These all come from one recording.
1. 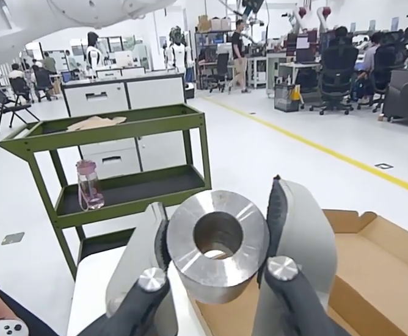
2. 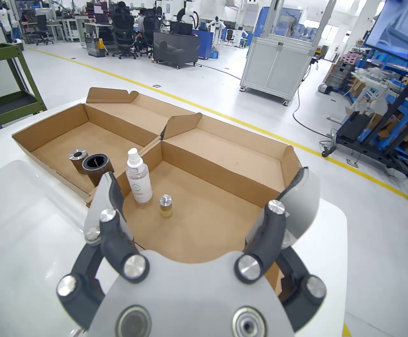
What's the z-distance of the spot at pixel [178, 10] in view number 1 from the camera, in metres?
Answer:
Maybe 6.01 m.
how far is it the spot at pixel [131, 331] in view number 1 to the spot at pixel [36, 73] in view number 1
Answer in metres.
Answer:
6.34 m or so.
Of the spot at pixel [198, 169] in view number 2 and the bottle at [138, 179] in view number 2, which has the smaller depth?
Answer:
The bottle at [138, 179] in view number 2 sits closer.
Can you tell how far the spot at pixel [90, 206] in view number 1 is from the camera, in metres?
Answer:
That's 1.26 m.
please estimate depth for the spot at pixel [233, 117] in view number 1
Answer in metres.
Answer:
4.35 m, roughly.
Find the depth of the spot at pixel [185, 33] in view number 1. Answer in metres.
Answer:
About 5.89 m.
